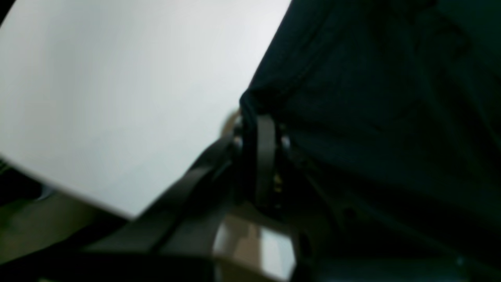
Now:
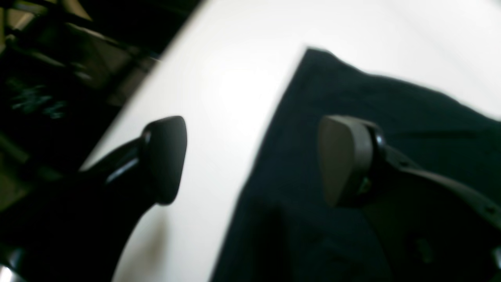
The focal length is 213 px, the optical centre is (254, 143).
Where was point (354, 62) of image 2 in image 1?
out of view
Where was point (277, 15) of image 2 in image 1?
out of view
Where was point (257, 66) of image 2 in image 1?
out of view
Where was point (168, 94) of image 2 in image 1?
out of view
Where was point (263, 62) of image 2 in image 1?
out of view
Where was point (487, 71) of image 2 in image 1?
out of view
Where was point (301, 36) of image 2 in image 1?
out of view
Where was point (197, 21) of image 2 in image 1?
out of view
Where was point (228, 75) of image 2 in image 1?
out of view
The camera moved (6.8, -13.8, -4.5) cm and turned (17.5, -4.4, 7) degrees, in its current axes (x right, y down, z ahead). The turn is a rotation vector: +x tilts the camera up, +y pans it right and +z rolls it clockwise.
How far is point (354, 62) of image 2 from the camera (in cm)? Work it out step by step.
Same point in image 1: out of view, so can't triangulate
Depth: about 28.1 cm
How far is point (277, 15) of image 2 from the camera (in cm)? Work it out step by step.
Same point in image 1: out of view, so can't triangulate
Depth: about 32.2 cm
